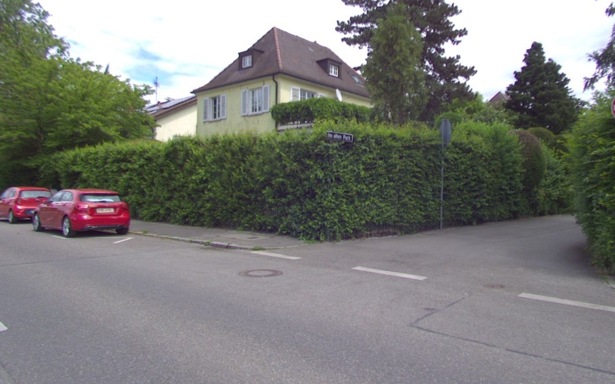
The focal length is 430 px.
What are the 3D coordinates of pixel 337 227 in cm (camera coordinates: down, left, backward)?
(89, -79, -1100)

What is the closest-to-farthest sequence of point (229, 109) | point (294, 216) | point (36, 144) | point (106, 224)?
1. point (294, 216)
2. point (106, 224)
3. point (229, 109)
4. point (36, 144)

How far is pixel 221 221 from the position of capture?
14.5 m

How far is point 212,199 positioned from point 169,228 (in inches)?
81.7

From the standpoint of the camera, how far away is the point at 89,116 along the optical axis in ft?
87.2

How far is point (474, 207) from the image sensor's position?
1437 cm

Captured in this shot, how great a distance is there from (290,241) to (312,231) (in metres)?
0.64

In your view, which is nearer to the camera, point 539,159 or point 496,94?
point 539,159

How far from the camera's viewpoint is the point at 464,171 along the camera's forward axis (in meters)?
14.3

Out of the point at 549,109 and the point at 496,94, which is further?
the point at 496,94

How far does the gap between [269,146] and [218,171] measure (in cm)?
259

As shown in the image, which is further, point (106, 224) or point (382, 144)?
point (106, 224)

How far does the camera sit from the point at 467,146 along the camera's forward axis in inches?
559

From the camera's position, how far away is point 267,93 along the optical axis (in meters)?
23.8

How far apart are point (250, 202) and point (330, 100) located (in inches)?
396

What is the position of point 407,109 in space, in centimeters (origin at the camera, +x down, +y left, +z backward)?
(-308, -387, -1612)

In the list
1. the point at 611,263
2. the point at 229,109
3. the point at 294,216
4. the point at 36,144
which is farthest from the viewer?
the point at 36,144

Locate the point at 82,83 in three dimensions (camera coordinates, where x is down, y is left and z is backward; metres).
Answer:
(-6.00, 12.79, -24.69)

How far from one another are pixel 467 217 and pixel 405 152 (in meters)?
3.76

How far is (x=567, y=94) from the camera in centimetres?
3683

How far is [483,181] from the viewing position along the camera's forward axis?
14.6m

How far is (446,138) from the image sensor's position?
1344cm

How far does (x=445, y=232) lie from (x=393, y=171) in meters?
2.76
